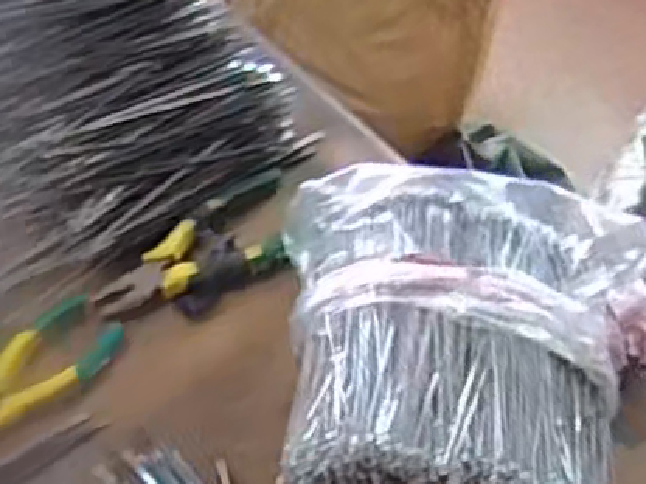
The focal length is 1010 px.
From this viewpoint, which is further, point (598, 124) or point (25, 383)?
point (598, 124)

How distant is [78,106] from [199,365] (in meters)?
0.185

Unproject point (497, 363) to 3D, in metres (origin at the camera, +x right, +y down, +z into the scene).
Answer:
(0.090, 0.063, 0.526)

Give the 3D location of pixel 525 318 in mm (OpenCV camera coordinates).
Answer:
(106, 40, 533)

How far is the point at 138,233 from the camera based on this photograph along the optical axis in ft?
2.148

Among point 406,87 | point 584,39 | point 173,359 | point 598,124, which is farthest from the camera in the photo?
point 584,39

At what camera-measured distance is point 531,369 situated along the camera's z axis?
20.99 inches

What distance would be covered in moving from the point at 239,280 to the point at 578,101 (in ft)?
3.817

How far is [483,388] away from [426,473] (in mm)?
57

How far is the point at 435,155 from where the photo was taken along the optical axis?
4.651 feet

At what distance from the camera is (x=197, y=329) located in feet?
2.113

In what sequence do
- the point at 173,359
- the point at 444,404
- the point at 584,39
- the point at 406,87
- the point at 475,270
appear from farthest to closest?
the point at 584,39 > the point at 406,87 > the point at 173,359 > the point at 475,270 > the point at 444,404

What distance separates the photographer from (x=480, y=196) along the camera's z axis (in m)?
0.584

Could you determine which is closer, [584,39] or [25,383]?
[25,383]

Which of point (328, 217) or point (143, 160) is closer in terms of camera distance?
point (328, 217)

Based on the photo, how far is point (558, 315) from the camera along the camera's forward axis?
1.745ft

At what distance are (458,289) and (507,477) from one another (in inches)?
4.30

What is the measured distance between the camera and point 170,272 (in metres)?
0.651

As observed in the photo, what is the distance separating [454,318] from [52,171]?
274 millimetres

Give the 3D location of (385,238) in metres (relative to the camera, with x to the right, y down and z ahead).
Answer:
(0.035, -0.002, 0.568)

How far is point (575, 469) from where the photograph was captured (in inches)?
20.06

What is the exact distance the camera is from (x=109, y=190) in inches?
25.59

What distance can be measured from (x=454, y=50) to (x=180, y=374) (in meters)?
0.695
